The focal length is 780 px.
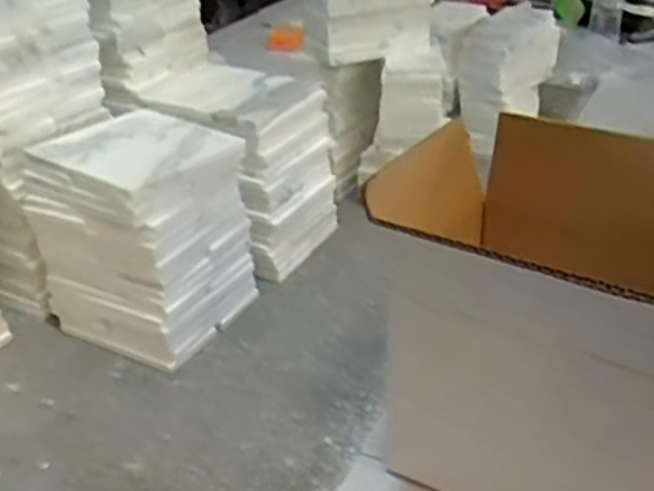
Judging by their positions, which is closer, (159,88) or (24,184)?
(24,184)

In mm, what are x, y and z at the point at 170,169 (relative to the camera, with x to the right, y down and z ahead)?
(-149, -73, 748)

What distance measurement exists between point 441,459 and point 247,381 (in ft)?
0.780

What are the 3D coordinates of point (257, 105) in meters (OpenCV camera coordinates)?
(-0.084, -0.171, 0.954)

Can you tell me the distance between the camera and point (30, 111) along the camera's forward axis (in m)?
0.827

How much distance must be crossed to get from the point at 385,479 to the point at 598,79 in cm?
125.9

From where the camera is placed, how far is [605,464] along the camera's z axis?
0.526 m

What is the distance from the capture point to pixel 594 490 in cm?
54.3

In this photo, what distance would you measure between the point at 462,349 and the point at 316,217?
482 millimetres

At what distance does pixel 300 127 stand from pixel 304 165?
1.86 inches

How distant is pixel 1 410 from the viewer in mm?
755

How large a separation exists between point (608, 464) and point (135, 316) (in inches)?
18.44

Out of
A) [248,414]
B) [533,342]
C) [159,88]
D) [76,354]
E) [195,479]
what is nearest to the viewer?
[533,342]

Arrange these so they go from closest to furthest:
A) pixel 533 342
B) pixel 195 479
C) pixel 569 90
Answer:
1. pixel 533 342
2. pixel 195 479
3. pixel 569 90

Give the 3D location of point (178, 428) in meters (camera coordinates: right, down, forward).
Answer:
(-0.137, 0.169, 0.727)

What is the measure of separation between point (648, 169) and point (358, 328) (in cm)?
36.1

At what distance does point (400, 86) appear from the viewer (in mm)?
1078

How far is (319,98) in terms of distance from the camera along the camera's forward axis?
100.6 cm

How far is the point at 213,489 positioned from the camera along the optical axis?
656mm

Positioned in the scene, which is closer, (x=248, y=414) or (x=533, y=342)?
(x=533, y=342)

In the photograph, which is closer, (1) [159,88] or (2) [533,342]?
(2) [533,342]

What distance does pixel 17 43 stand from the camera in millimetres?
798

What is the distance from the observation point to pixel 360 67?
3.600ft
